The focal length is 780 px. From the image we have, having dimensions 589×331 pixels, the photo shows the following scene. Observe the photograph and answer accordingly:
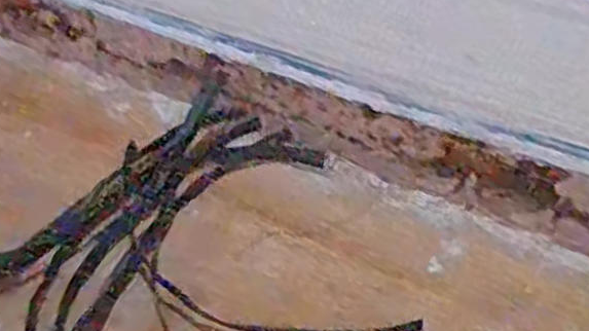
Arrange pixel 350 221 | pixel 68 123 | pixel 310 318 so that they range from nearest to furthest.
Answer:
pixel 310 318, pixel 350 221, pixel 68 123

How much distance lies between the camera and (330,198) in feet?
1.833

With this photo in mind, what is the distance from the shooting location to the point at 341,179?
22.38 inches

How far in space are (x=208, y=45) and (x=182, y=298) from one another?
0.200 metres

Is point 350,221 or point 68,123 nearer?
point 350,221

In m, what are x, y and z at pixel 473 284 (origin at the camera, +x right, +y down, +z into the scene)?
(0.119, 0.079, 0.509)

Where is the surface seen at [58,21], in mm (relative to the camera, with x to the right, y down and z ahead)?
(-199, -121, 677)

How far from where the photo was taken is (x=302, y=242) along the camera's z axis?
0.536m

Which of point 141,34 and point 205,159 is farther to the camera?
point 141,34

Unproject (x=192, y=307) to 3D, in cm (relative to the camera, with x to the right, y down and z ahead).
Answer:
(-6.6, 9.2, 50.1)

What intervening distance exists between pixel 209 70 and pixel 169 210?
0.124 meters

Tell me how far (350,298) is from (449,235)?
88mm

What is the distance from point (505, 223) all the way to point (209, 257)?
0.208 metres

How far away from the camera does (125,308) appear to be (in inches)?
19.34

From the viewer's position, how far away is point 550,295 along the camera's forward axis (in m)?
0.499

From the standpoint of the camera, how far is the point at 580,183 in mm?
530

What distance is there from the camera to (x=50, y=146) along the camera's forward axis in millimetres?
628

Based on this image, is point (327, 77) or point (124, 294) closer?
point (124, 294)

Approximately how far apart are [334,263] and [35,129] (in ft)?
0.892

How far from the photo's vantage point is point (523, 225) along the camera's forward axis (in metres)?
0.541

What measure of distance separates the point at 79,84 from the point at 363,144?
9.50 inches

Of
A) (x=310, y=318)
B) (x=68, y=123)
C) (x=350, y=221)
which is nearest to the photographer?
(x=310, y=318)

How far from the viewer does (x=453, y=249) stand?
0.530 metres
